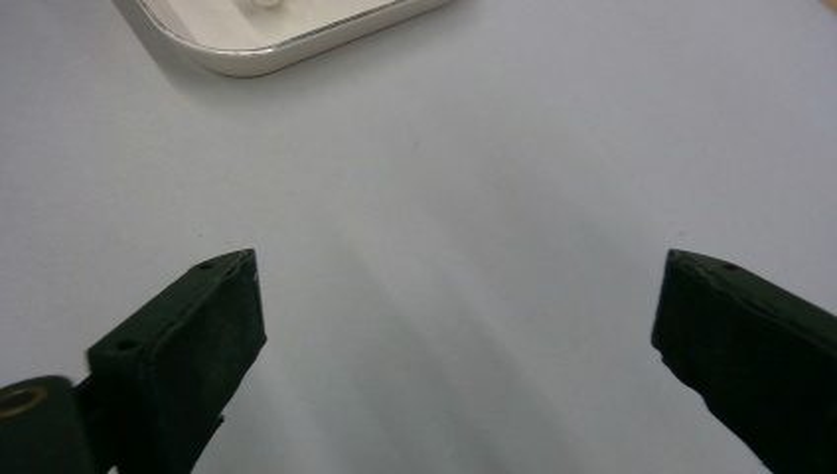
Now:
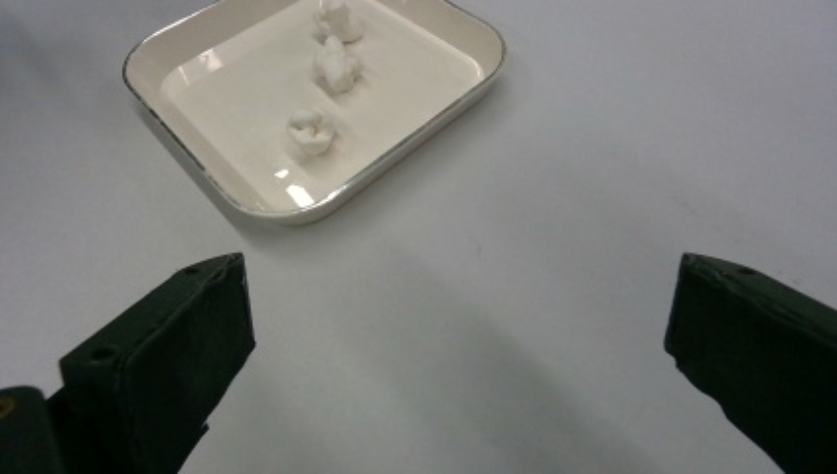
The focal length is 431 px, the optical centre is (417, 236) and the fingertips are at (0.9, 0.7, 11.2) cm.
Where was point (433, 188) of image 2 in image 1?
[381, 76]
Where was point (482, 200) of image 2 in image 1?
[428, 101]
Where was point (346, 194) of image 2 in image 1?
[288, 56]
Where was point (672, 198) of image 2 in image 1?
[600, 144]
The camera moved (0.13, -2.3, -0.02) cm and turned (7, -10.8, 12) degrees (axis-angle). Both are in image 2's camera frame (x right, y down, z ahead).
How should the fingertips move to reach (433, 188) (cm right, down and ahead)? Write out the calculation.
Match in image 1: (381, 76)
Lens distortion: small
Corrected for the turn = (381, 76) rotated by (-7, 10.8, -12) degrees = (436, 136)
Parallax in y = 136 − 188 = -52 px
Pixels from centre = 136 − 236 = -100 px
Depth = (focal length × move down − pixels from centre × move ahead) ÷ parallax = (431 × (-2.3) − (-100) × (-0.02)) ÷ (-52) = (-991.3 − 2) ÷ (-52) = -993.3 ÷ (-52) = 19.1 cm
Right of the camera = (x − centre x) × depth ÷ focal length = (433 − 417) × 19.1 ÷ 431 = 0.7 cm
Down from the camera = (y − centre y) × depth ÷ focal length = (188 − 236) × 19.1 ÷ 431 = -2.1 cm
From the fingertips = (right, down, depth) − fingertips = (0.7, -2.1, 19.1) − (0.9, 0.7, 11.2) = (-0.2, -2.8, 7.9) cm
Is that point where the fingertips would close? no
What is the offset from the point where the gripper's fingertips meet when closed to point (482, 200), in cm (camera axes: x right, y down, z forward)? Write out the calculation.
Match in image 1: (428, 101)
Lens distortion: small
Corrected for the turn = (428, 101) rotated by (-7, 10.8, -12) degrees = (486, 147)
Parallax in y = 147 − 200 = -53 px
Pixels from centre = 147 − 236 = -89 px
Depth = (focal length × move down − pixels from centre × move ahead) ÷ parallax = (431 × (-2.3) − (-89) × (-0.02)) ÷ (-53) = (-991.3 − 1.78) ÷ (-53) = -993.08 ÷ (-53) = 18.7 cm
Right of the camera = (x − centre x) × depth ÷ focal length = (482 − 417) × 18.7 ÷ 431 = 2.8 cm
Down from the camera = (y − centre y) × depth ÷ focal length = (200 − 236) × 18.7 ÷ 431 = -1.6 cm
From the fingertips = (right, down, depth) − fingertips = (2.8, -1.6, 18.7) − (0.9, 0.7, 11.2) = (1.9, -2.3, 7.5) cm
Is that point where the fingertips would close? no
